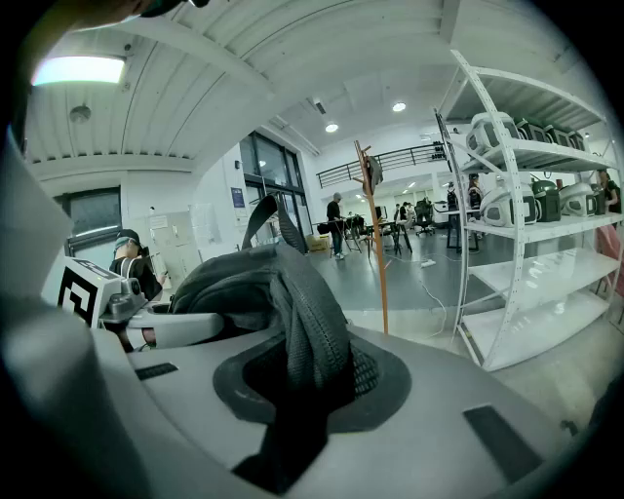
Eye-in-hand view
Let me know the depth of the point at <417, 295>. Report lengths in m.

That's 1.38 meters.

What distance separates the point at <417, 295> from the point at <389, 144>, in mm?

approx 6664 millimeters

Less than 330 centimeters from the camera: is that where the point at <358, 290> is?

yes

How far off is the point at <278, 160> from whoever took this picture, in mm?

About 4911 millimeters from the camera.

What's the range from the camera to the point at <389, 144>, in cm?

Depth: 518 centimeters.

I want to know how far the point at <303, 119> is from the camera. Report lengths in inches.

Estimated at 168 inches.

